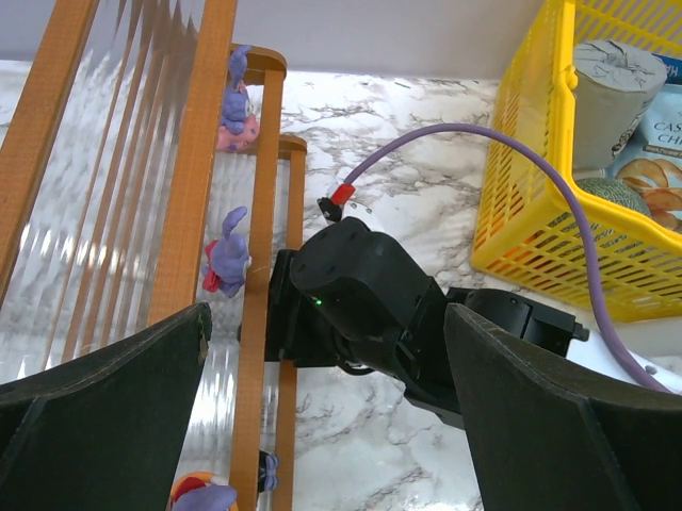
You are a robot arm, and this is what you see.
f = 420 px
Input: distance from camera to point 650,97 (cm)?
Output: 44.4
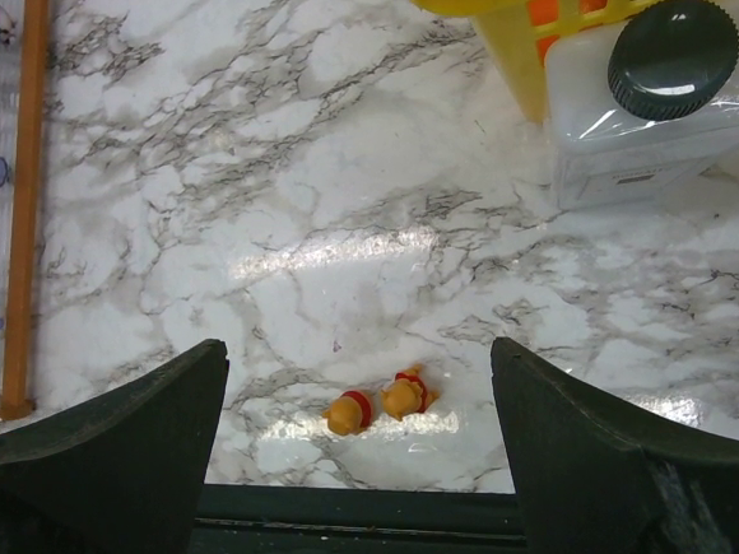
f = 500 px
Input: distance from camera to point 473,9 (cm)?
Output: 13.1
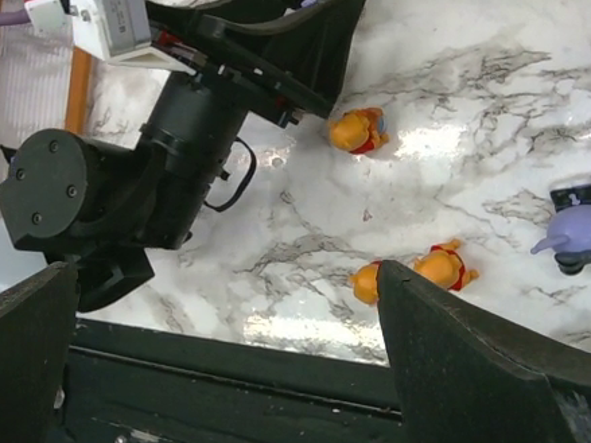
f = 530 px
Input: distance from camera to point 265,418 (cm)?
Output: 44.1
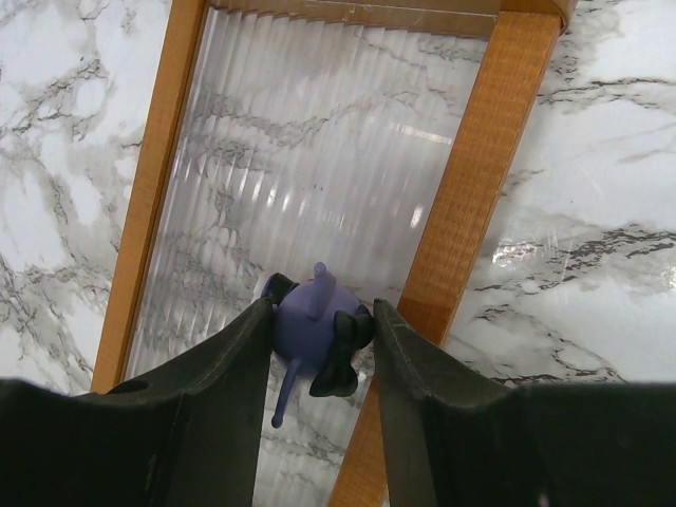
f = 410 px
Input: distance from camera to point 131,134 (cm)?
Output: 27.0
